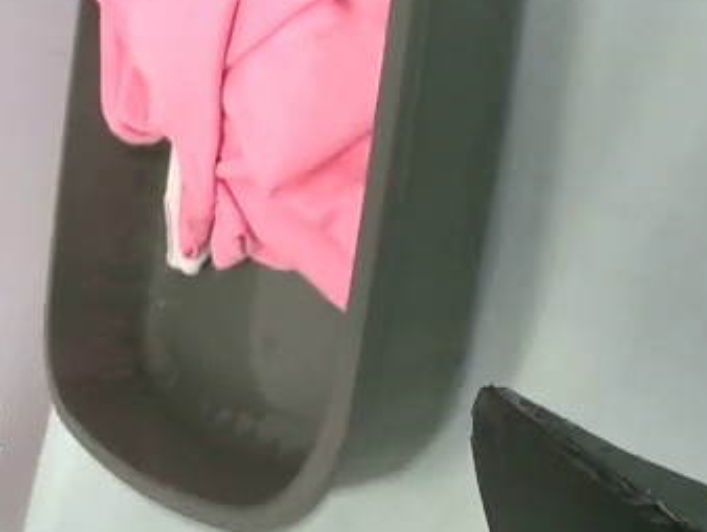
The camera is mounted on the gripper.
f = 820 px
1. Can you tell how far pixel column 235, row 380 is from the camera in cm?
38 centimeters
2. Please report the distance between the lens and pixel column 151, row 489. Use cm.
31 centimeters
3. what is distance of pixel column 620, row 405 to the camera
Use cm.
23 centimeters
